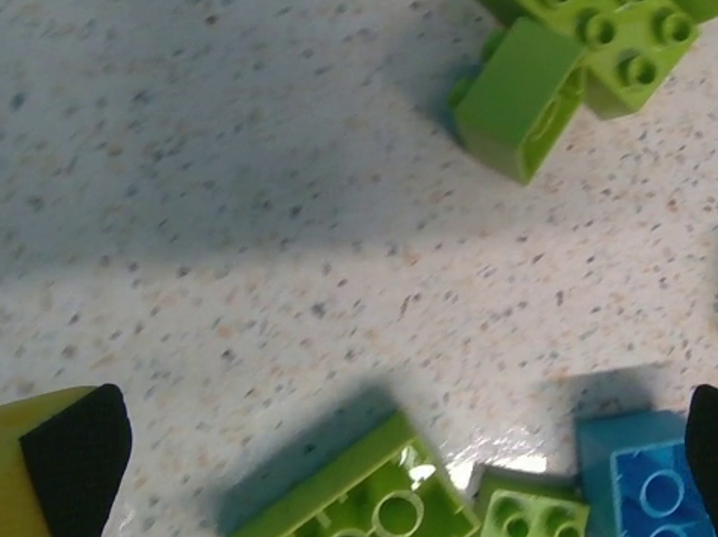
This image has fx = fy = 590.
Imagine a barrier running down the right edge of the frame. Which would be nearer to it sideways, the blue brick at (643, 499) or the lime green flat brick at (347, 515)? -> The blue brick.
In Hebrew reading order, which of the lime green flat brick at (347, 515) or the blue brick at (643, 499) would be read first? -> The blue brick.
